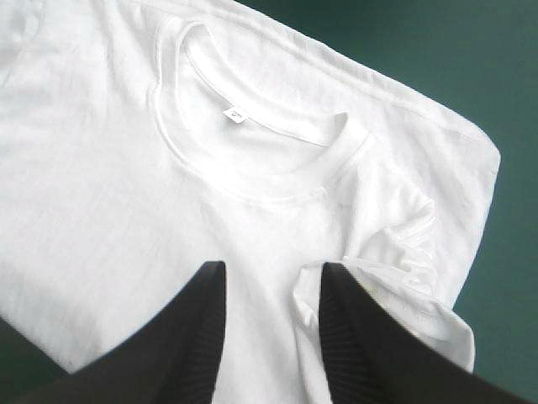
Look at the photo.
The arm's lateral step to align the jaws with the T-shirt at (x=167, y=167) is three inches to the left.
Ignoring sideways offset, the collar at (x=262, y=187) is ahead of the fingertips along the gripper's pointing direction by eight inches.
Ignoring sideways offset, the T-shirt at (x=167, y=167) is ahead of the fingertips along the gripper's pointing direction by eight inches.
